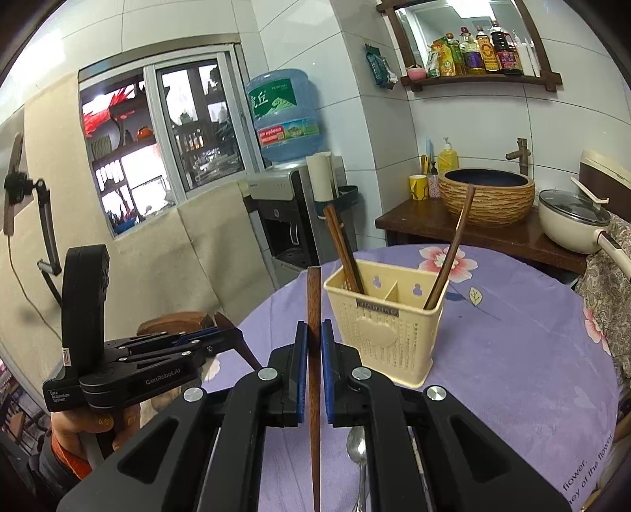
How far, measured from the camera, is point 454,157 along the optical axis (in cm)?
89.1

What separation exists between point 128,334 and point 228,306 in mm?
512

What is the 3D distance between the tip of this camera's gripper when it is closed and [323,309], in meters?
0.371

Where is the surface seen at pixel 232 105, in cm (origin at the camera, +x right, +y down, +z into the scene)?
(-38.9, -75.3, 90.9)

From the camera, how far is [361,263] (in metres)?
0.332

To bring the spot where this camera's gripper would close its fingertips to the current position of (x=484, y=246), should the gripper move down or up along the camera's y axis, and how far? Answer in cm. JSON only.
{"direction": "up", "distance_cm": 9.4}

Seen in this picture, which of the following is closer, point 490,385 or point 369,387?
point 369,387

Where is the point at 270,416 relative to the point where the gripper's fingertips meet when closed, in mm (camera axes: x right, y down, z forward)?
(-14, 8, -68)

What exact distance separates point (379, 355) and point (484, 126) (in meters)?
1.061

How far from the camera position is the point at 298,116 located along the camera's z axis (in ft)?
2.575

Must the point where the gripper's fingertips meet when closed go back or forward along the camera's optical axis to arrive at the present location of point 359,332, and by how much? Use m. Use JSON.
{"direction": "forward", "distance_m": 0.175}

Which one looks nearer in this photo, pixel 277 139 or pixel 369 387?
pixel 369 387

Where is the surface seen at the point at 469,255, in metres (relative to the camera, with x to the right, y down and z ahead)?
(0.397, -0.026, 0.533)

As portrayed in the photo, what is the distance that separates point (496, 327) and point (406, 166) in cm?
88.3

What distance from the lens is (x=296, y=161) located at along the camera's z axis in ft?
2.897

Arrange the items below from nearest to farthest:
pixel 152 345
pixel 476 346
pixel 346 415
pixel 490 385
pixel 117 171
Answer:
pixel 346 415
pixel 152 345
pixel 490 385
pixel 476 346
pixel 117 171

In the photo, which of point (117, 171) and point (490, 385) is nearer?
point (490, 385)

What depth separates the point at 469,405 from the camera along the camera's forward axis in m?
0.236

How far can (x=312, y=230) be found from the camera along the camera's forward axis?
92.5cm

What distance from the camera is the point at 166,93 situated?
730 millimetres

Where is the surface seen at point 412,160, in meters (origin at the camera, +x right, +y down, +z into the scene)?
(0.466, -0.504, 1.020)

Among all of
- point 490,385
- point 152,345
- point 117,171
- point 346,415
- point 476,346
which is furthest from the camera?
point 117,171

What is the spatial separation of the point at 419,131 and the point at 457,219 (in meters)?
0.562

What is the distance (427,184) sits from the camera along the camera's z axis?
96.8 centimetres

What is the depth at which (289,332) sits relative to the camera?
45.9cm

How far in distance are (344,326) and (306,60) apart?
1061 mm

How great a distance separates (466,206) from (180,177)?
3.347 feet
